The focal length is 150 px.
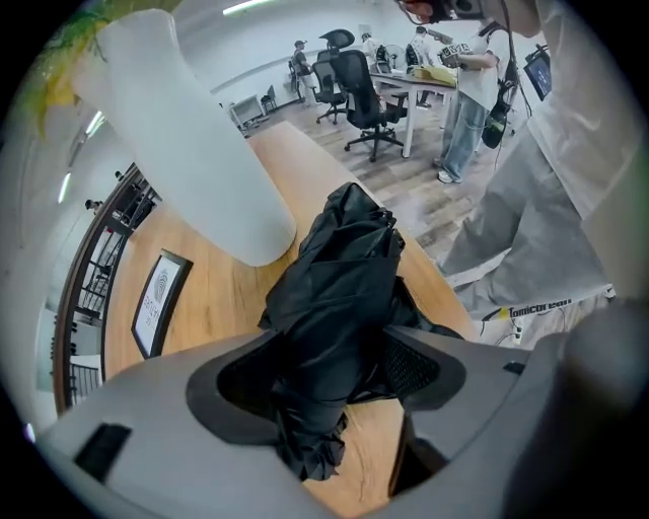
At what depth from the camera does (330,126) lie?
213.6 centimetres

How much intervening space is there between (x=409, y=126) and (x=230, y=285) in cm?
181.0

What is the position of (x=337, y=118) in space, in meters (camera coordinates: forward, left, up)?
(2.267, -0.198, 2.572)

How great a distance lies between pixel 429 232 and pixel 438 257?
20.9cm

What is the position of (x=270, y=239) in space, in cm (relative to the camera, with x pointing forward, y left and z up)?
(16.5, 6.3, 1.8)

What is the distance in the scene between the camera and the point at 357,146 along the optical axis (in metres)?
1.670

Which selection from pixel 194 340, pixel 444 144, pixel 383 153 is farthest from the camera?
pixel 383 153

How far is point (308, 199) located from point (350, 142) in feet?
6.084

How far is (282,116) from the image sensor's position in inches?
124.69

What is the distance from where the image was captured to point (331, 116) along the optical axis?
7.840ft

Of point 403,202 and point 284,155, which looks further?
point 403,202

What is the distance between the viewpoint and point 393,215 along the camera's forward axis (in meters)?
1.118

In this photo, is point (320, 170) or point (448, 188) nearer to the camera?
point (320, 170)

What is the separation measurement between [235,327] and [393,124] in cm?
290.9

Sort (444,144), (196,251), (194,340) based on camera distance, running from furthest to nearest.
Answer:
1. (444,144)
2. (196,251)
3. (194,340)

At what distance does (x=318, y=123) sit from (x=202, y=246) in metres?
3.214

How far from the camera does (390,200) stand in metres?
1.187

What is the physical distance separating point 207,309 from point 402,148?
7.060 feet

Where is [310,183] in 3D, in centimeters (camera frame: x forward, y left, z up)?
(24.6, 2.7, 12.4)

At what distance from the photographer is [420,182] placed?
120.8cm

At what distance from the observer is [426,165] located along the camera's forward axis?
129.1 cm

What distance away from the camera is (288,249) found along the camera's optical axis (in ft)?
0.628
